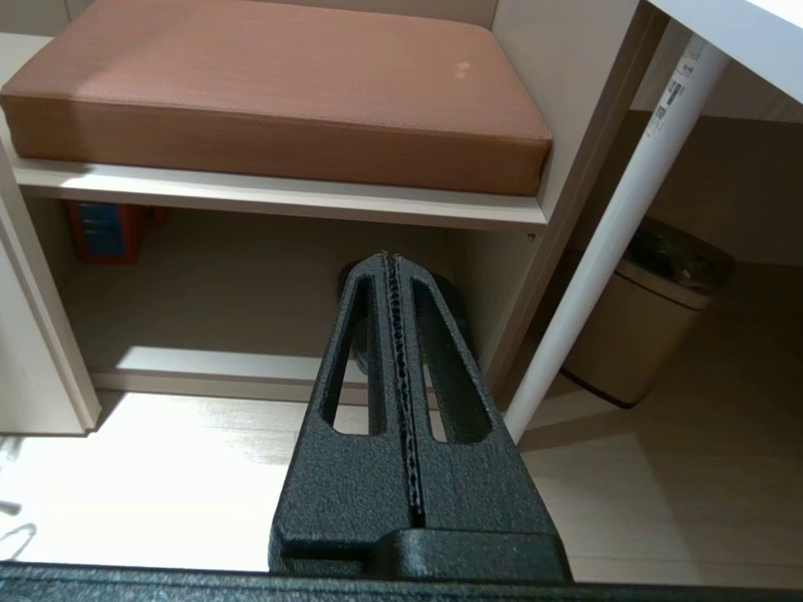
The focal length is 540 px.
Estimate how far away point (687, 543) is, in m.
0.83
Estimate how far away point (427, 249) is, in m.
1.17
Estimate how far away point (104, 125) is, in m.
0.66
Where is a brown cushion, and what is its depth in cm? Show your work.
Pixel: (242, 86)
Edges: (20, 69), (535, 109)
Size in pixels = √((535 - 20)² + (109 - 69)²) = 517 px
Real size ≈ 65.5 cm
Distance = focal length × real size / size in pixels = 540 × 65.5 / 517 = 68.4 cm
